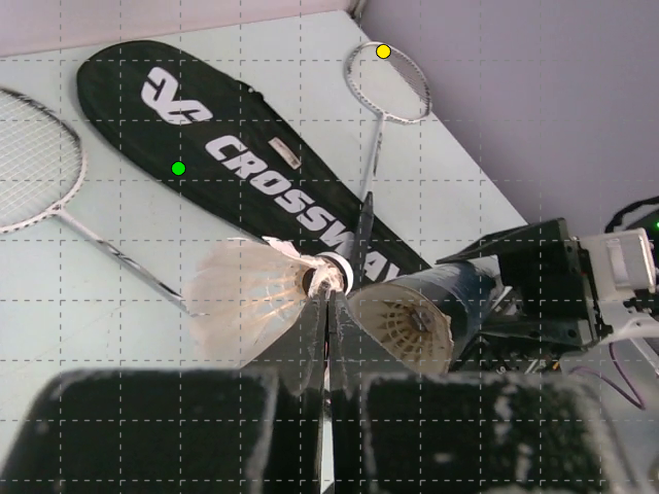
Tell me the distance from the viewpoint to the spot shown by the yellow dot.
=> 90.4cm
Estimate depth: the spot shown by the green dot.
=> 55.6cm
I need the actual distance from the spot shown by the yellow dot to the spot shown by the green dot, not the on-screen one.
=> 58.5cm
